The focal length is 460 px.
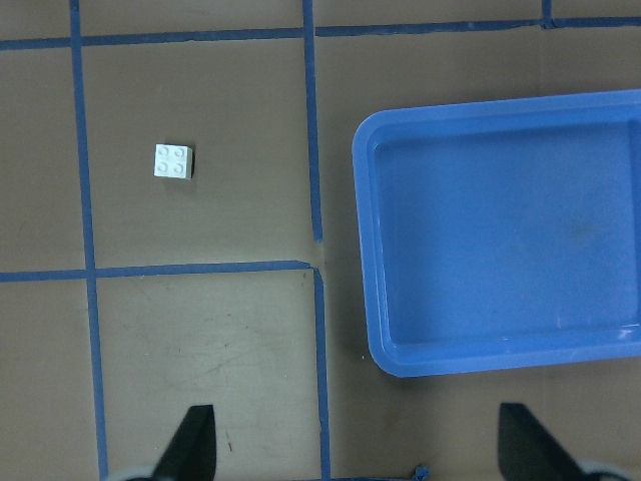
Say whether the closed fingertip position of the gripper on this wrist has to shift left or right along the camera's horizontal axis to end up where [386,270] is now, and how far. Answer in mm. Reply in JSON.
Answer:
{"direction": "right", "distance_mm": 54}

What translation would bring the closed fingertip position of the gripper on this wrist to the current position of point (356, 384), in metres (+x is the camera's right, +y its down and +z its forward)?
(0.023, 0.095, 0.339)

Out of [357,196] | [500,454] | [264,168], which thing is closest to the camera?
[500,454]

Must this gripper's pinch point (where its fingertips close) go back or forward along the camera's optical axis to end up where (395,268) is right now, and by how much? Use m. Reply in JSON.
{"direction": "forward", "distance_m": 0.330}

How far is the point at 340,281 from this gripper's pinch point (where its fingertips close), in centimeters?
33.3

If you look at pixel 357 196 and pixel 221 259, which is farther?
pixel 221 259

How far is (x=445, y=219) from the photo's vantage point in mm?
488

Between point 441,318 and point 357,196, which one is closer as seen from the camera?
point 357,196

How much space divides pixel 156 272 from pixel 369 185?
24.0cm

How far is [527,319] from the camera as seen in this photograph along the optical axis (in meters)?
0.494

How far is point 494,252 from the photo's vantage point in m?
0.490

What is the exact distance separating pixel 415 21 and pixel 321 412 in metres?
0.422

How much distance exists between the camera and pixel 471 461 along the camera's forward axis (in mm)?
505

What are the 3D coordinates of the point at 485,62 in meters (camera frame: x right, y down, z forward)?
(0.167, -0.186, 0.480)

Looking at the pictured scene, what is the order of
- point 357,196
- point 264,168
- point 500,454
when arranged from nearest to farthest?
point 500,454 → point 357,196 → point 264,168

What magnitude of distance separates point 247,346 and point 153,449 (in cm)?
15.3

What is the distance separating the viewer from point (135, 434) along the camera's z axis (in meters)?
0.501

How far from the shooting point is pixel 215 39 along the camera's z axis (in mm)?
477

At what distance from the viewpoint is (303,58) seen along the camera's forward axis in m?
0.479

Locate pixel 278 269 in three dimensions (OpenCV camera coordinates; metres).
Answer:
(-0.047, 0.028, 0.491)

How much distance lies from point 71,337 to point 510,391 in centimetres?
47.4

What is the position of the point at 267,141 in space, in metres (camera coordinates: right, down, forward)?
(-0.057, -0.105, 0.484)

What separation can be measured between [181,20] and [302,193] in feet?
0.710

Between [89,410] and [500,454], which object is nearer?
[500,454]

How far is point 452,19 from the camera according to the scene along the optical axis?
0.477 metres

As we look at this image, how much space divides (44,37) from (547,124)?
0.526m

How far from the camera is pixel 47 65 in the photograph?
47.7 centimetres
